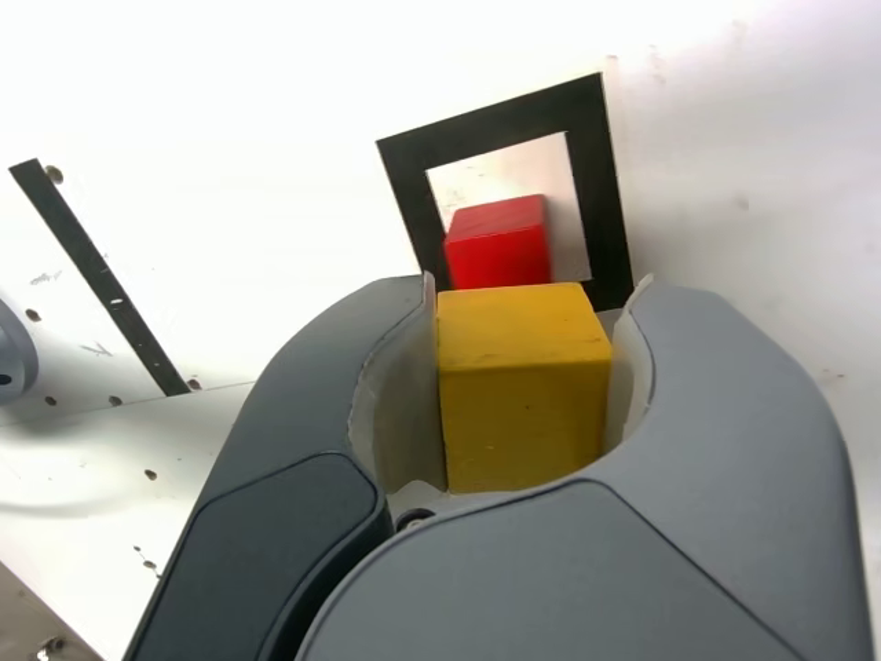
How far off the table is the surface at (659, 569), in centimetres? Measured up from the table, the surface at (659, 569) is at 20.3 cm.
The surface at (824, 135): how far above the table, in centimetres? Measured up from the table, the surface at (824, 135) is at 0.0 cm.
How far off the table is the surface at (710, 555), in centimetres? The surface at (710, 555) is 20.1 cm above the table.
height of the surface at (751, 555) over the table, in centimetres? The surface at (751, 555) is 20.1 cm above the table.
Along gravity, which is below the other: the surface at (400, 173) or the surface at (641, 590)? The one that's lower is the surface at (400, 173).
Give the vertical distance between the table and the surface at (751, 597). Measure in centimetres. Relative to the table, the height of the surface at (751, 597) is 20.5 cm.
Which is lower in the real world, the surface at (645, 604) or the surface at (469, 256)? Of the surface at (645, 604) and the surface at (469, 256), the surface at (469, 256) is lower.
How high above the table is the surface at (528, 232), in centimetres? The surface at (528, 232) is 4.1 cm above the table.
